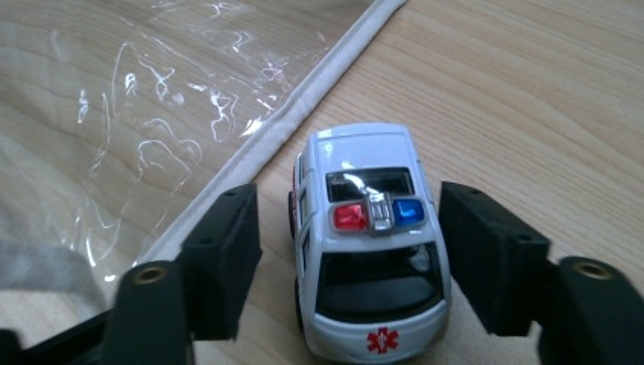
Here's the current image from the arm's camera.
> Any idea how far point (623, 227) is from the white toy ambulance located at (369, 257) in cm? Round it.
10cm
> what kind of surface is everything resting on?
a light wood-grain surface
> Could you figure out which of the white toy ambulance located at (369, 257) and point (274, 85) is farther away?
Point (274, 85) is farther.
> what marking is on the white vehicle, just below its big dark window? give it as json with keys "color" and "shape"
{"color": "red", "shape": "six-pointed medical star"}
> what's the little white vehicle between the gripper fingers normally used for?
pretend play
